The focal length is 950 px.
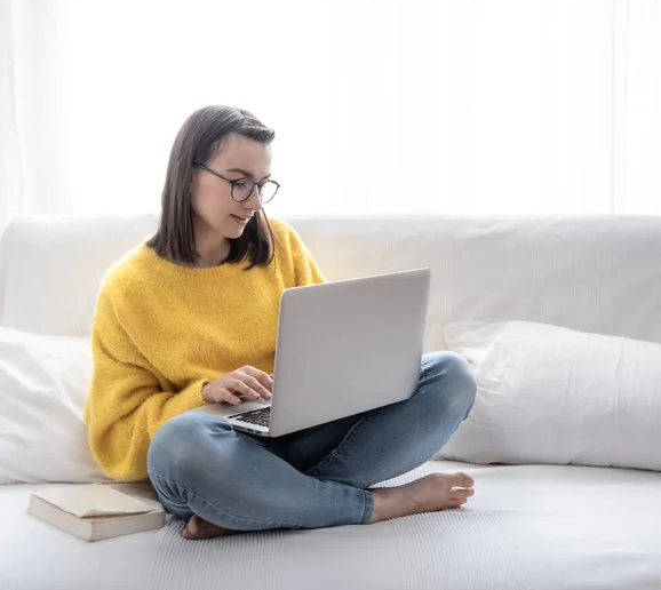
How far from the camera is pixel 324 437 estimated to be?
1.68 metres

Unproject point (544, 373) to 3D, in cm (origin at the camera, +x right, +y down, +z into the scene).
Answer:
(42, 16, 189)

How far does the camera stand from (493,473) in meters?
1.83

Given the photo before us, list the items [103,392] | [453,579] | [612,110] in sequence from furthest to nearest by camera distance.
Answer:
1. [612,110]
2. [103,392]
3. [453,579]

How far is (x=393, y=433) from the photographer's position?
1.65 metres

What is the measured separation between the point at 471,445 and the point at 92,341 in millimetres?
761

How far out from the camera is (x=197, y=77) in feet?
8.58

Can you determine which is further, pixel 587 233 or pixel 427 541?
pixel 587 233

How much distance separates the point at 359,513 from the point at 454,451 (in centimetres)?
40

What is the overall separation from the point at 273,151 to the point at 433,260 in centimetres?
73

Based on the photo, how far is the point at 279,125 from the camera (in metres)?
2.64

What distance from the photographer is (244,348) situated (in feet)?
5.94

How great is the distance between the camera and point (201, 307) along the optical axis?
1.81 m

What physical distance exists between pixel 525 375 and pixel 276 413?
2.23 feet

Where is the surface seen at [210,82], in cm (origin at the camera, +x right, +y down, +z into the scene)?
(-33, -58, 262)

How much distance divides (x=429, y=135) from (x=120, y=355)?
1.24m

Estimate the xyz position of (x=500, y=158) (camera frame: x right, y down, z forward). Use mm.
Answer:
(475, -382, 2661)

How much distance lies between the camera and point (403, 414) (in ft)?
5.42

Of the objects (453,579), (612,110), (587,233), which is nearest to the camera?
(453,579)

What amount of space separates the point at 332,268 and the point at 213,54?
0.84 m

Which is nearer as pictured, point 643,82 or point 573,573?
point 573,573

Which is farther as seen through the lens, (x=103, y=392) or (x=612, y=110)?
(x=612, y=110)

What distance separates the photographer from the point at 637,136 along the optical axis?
2654 mm
